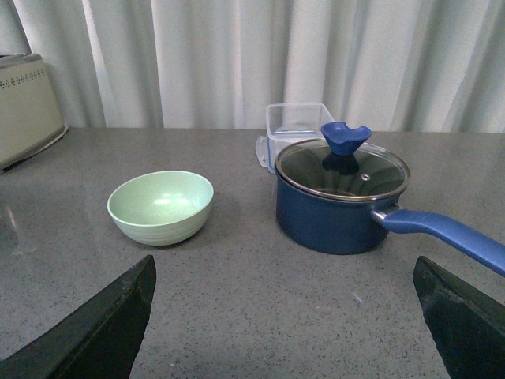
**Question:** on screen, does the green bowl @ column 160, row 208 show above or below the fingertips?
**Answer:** Above.

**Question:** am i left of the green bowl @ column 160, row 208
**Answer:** No.

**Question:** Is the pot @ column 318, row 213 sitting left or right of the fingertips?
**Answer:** Right.

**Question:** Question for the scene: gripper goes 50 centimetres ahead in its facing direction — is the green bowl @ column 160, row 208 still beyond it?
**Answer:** No.

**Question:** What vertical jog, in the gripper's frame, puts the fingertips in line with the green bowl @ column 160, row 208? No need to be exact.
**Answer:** 18 centimetres down.

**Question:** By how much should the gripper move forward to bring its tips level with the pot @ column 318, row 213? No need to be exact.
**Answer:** About 23 centimetres.

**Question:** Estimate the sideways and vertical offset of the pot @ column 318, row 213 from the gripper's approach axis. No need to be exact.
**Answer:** 7 centimetres right / 13 centimetres down.

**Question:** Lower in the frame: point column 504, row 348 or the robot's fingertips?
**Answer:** Point column 504, row 348.

